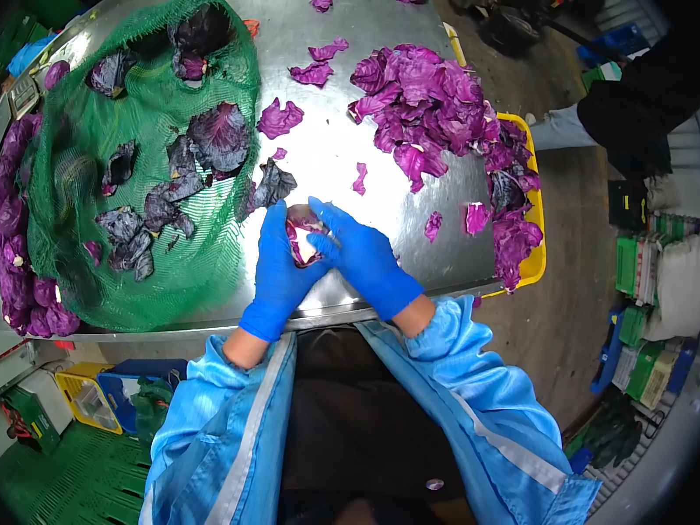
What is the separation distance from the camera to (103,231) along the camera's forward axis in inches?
15.69

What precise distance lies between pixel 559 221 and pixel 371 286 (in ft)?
6.377

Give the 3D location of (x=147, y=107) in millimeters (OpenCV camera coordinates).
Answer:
(-426, -333, 378)

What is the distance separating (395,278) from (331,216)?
0.381ft

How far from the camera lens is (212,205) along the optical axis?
43.3 centimetres

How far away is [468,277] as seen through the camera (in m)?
0.523

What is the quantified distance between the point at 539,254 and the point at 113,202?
126.6cm

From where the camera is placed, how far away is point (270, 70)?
0.416 m

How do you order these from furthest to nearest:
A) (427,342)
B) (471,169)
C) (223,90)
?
(471,169) → (223,90) → (427,342)

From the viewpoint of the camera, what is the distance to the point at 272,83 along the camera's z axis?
423 millimetres

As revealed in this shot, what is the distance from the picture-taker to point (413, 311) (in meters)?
0.311

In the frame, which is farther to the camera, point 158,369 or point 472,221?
point 158,369

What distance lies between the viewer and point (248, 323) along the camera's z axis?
0.326 m

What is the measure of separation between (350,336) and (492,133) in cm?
49.7

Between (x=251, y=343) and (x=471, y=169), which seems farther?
(x=471, y=169)

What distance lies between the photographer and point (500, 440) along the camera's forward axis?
177mm

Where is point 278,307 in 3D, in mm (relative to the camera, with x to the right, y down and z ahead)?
(-90, 58, 332)

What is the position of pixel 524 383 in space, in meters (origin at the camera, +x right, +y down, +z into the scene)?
(0.219, 0.150, 0.258)

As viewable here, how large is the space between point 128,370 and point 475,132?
1937 mm

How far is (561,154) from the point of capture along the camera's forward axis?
55.42 inches

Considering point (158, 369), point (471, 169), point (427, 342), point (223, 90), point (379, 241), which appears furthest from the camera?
point (158, 369)

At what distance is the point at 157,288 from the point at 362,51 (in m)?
0.631

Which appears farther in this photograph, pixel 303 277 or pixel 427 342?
pixel 303 277
